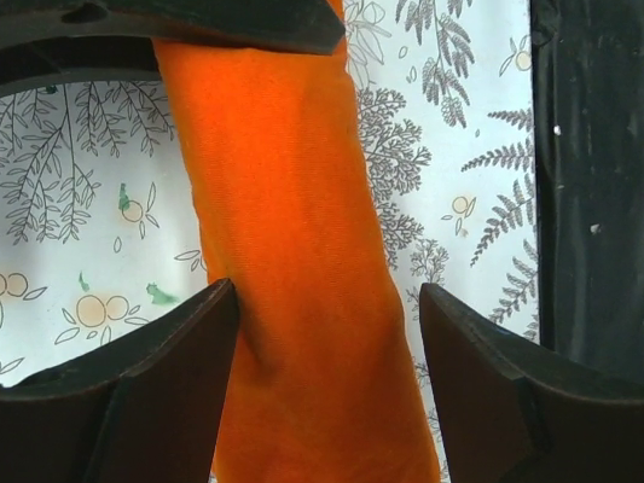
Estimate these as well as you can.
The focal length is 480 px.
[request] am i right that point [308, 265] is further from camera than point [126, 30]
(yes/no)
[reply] Yes
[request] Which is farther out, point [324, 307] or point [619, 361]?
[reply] It would be point [619, 361].
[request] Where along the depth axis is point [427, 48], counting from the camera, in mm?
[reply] That's 206 mm.
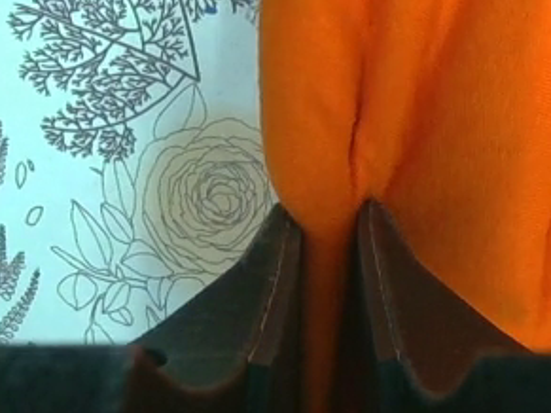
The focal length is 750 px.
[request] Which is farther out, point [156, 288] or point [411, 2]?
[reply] It would be point [156, 288].
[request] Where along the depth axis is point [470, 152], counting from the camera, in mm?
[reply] That's 136 mm.
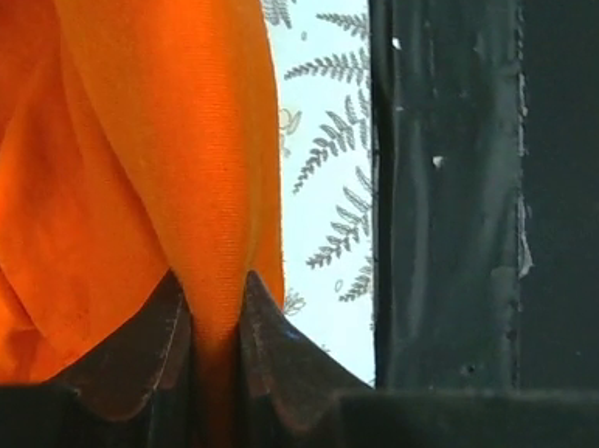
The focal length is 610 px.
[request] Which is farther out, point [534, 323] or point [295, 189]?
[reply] It would be point [534, 323].
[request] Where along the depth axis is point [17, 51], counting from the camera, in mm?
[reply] That's 171 mm.
